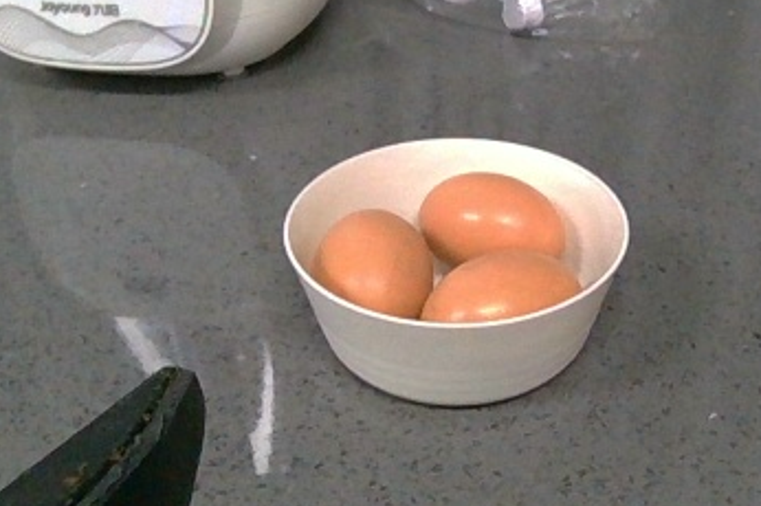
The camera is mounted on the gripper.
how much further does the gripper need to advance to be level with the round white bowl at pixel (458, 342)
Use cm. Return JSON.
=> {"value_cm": 12.6}
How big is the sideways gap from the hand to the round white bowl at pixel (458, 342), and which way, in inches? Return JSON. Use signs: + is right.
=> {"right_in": -0.5}
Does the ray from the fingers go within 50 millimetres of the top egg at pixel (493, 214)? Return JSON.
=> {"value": false}
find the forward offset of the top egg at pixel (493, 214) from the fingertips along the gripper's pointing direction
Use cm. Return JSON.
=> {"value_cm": 20.0}
